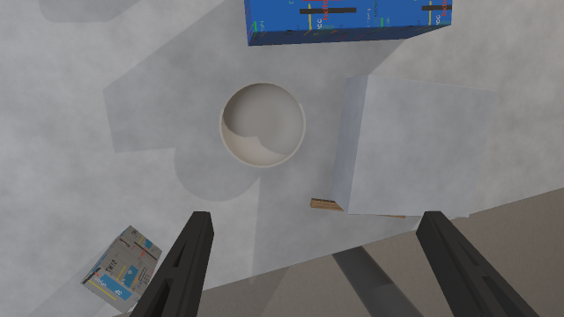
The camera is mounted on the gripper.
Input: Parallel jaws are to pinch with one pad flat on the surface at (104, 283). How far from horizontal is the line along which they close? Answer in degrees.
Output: 90
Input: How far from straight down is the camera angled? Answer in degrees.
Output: 16
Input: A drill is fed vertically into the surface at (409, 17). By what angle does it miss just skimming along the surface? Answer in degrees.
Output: 90
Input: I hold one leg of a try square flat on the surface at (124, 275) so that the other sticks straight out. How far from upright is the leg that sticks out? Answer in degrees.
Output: 90
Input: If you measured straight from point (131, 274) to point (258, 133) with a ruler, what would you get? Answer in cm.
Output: 22.2
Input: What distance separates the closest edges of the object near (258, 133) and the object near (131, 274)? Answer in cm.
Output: 16.6
